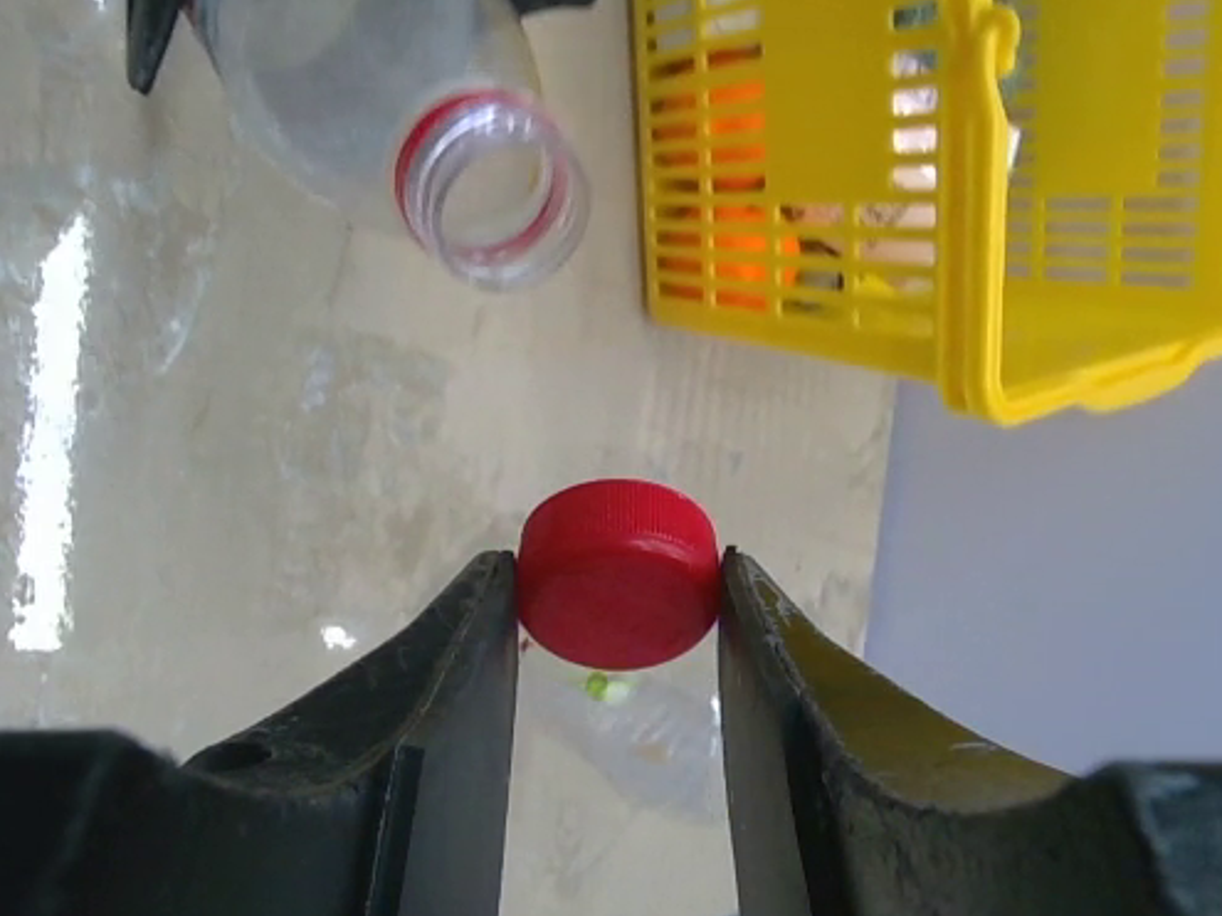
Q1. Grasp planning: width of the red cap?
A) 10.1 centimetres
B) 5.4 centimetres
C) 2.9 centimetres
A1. C) 2.9 centimetres

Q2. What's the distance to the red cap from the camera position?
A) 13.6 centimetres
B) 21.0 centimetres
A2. A) 13.6 centimetres

